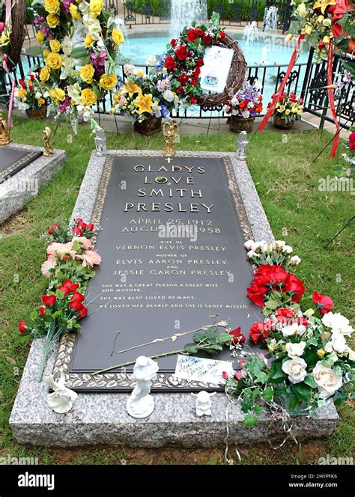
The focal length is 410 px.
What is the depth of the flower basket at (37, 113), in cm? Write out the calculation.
Edges: (26, 113), (47, 110)
Physical size ≈ 32.9 cm
Apparent size = sqrt((47 - 26)^2 + (113 - 110)^2) = 21 px
Depth = focal length * physical size / apparent size = 410 * 32.9 / 21 = 642.3 cm
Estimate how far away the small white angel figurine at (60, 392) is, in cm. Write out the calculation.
Edges: (61, 374), (61, 413)
Physical size ≈ 21.2 cm
Apparent size = 413 - 374 = 39 px
Depth = focal length * physical size / apparent size = 410 * 21.2 / 39 = 222.9 cm
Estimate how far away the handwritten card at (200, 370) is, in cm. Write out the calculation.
Edges: (175, 365), (232, 373)
Physical size ≈ 34.6 cm
Apparent size = sqrt((232 - 175)^2 + (373 - 365)^2) = 58 px
Depth = focal length * physical size / apparent size = 410 * 34.6 / 58 = 244.6 cm
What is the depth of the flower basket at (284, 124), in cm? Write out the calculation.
Edges: (272, 120), (292, 126)
Physical size ≈ 32.9 cm
Apparent size = sqrt((292 - 272)^2 + (126 - 120)^2) = 21 px
Depth = focal length * physical size / apparent size = 410 * 32.9 / 21 = 642.3 cm
